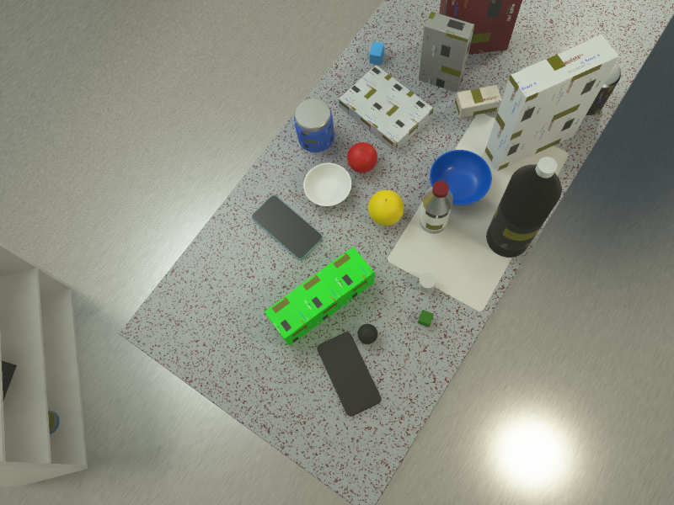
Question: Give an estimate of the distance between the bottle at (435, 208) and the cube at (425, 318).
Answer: 0.215 m.

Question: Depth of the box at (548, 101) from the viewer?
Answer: 1.103 m.

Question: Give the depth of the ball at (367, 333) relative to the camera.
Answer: 1.156 m.

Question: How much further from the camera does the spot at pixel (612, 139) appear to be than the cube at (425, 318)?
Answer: 0.813 m.

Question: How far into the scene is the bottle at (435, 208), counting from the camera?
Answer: 1.153 m.

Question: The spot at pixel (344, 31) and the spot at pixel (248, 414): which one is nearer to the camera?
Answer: The spot at pixel (248, 414).

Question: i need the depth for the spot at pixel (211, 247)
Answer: 1.282 m.

